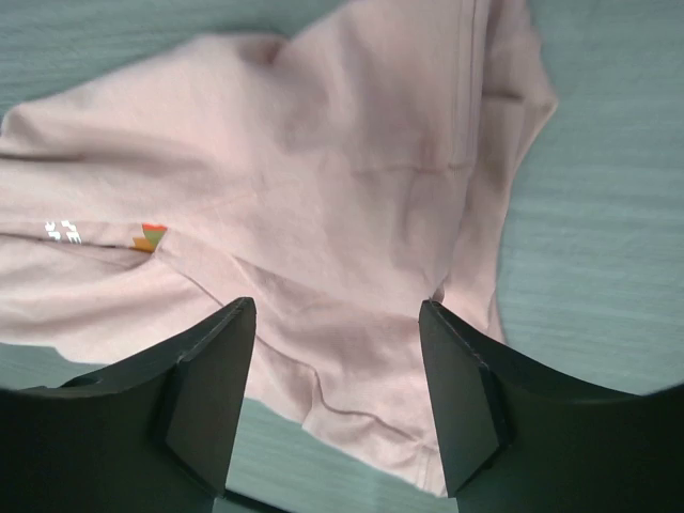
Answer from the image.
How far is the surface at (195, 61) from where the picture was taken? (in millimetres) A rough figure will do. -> About 192 millimeters
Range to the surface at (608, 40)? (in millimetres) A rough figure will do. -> About 160 millimeters
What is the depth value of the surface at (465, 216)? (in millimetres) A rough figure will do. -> About 190 millimeters
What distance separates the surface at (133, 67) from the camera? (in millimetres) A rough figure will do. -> About 225 millimeters
